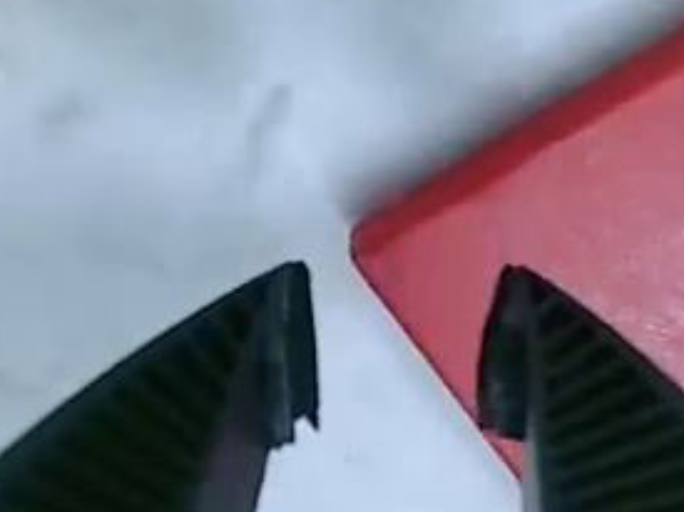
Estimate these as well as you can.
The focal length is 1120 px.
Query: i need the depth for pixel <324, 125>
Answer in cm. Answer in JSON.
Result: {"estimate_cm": 14.3}
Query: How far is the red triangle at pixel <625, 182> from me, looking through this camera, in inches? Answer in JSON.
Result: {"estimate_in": 5.4}
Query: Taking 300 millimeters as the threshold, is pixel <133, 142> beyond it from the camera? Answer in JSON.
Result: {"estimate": false}
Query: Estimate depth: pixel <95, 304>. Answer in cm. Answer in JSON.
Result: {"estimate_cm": 15.9}
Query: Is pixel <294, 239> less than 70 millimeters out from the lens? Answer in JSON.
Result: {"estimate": false}
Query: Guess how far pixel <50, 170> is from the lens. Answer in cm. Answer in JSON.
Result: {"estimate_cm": 14.9}
